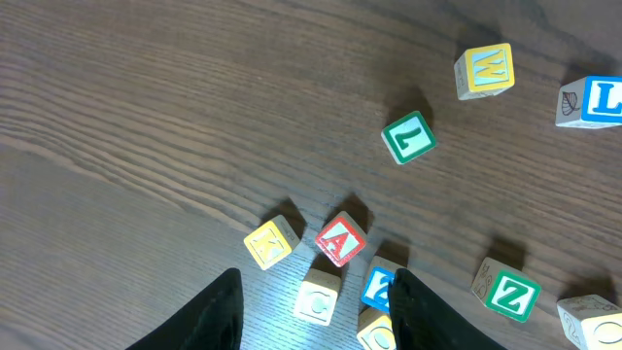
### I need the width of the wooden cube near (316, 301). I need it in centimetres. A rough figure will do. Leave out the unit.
3

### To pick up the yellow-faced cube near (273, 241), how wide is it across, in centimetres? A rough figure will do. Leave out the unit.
4

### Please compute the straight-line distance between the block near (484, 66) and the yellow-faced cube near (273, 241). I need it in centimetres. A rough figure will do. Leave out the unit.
20

